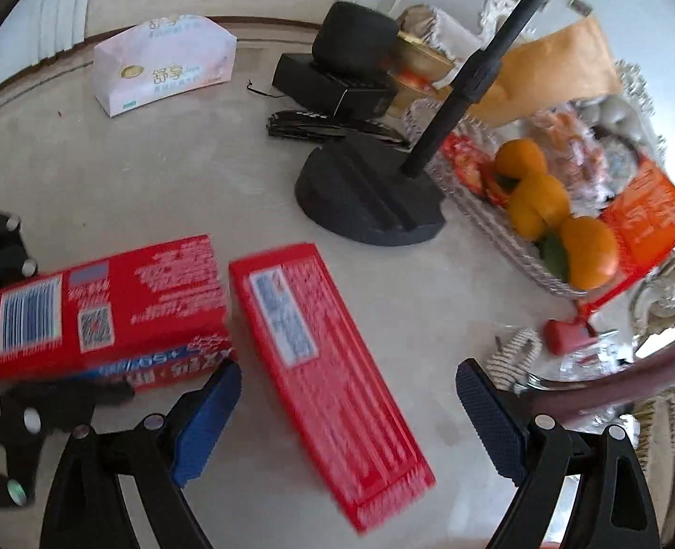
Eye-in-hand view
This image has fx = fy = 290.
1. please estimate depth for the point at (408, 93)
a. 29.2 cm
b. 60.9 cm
a
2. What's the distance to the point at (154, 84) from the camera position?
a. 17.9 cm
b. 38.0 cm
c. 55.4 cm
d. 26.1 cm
a
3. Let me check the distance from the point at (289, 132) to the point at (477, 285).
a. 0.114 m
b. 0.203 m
b
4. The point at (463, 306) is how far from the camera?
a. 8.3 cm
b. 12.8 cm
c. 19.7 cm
c
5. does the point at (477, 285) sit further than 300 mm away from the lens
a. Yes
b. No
b
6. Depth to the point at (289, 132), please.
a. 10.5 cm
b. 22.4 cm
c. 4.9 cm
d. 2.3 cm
b
